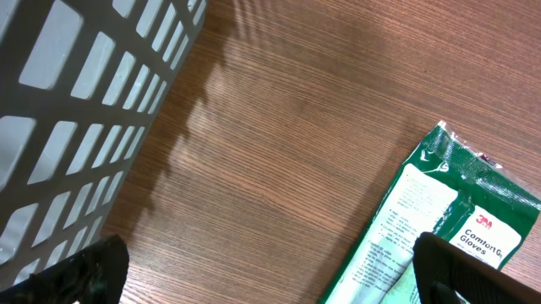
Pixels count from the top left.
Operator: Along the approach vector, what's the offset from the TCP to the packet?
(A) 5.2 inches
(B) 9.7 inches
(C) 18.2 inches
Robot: (A)
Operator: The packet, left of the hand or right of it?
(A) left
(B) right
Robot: (B)
